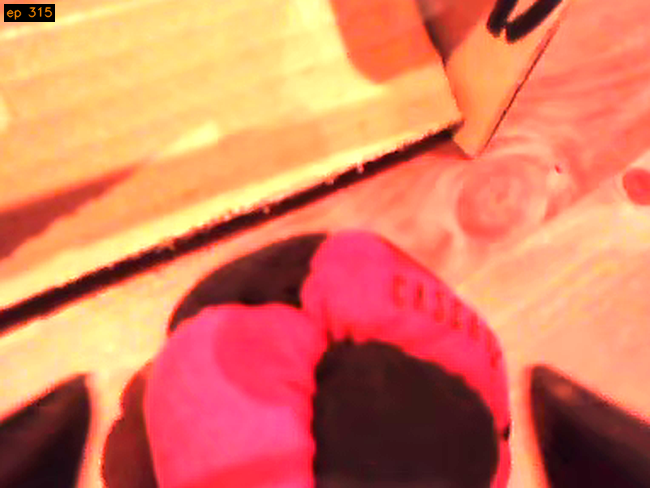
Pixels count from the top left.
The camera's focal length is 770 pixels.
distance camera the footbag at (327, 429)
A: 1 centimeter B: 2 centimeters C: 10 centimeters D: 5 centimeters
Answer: C
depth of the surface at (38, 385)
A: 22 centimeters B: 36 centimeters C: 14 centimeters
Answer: C
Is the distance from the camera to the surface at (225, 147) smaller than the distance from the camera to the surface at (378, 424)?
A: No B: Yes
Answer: A
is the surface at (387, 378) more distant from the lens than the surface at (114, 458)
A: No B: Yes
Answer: A
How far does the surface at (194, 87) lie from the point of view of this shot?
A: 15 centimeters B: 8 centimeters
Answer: A
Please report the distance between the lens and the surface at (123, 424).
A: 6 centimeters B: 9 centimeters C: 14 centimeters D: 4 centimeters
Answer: C
